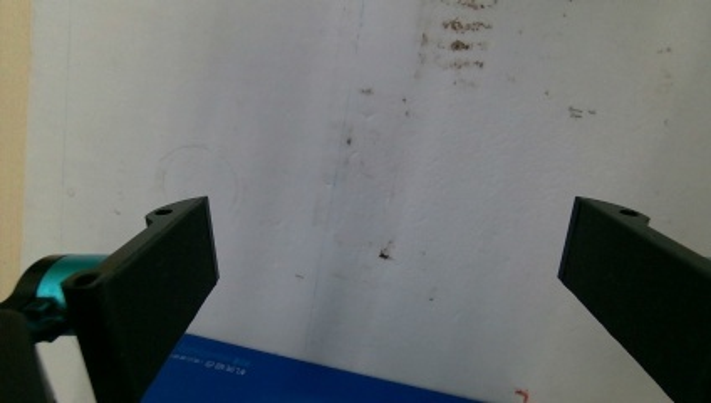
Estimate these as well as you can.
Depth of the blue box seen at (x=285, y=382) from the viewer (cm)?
about 23.4 centimeters
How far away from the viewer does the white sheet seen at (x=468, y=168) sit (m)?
about 0.226 meters
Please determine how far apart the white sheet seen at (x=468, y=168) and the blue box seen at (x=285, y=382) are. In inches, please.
about 7.0 inches
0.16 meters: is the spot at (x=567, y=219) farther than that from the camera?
yes
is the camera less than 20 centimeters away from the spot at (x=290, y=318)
no
